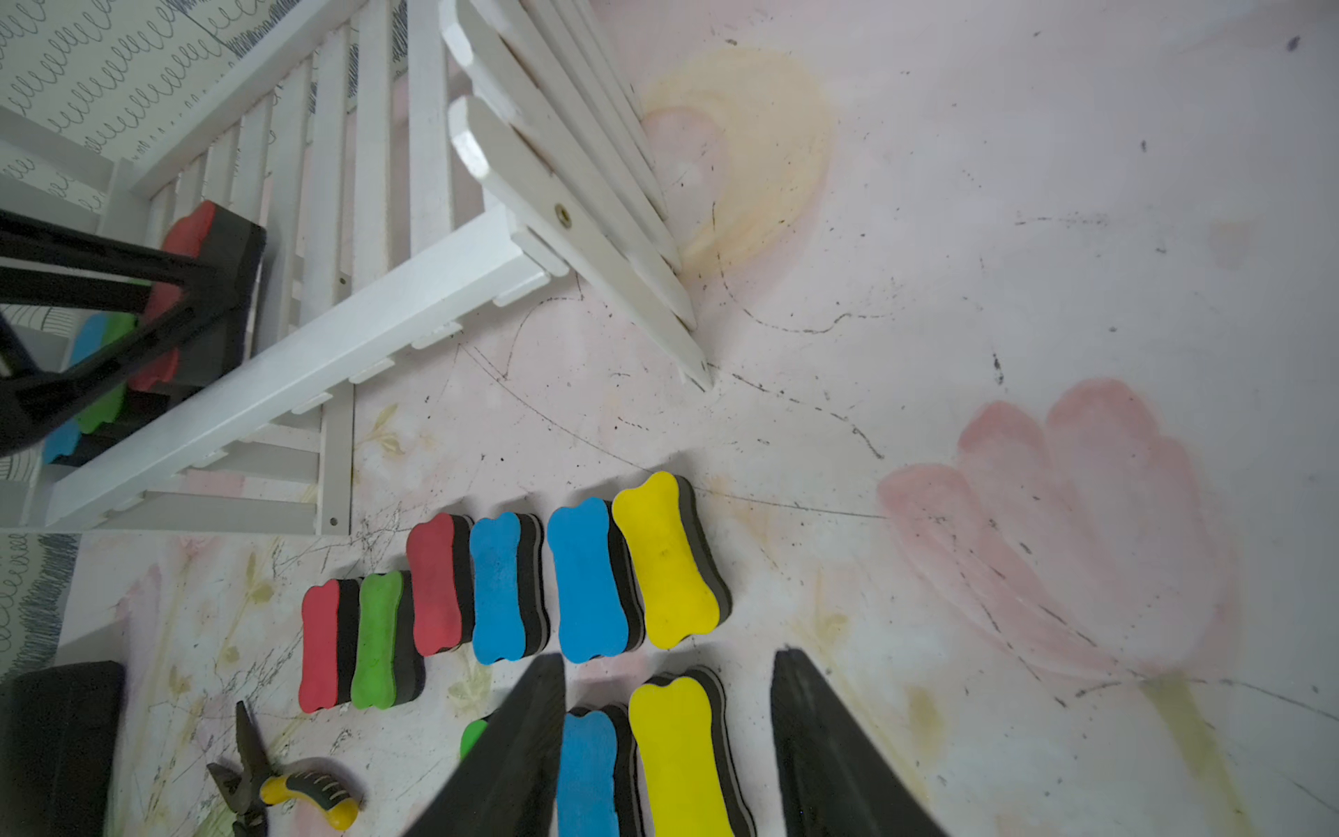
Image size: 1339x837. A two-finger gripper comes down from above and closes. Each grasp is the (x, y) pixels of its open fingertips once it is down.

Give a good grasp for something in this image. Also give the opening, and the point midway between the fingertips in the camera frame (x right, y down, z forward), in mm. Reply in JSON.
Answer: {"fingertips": [[633, 665], [633, 482]], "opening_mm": 83, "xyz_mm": [-15, 76, 240]}

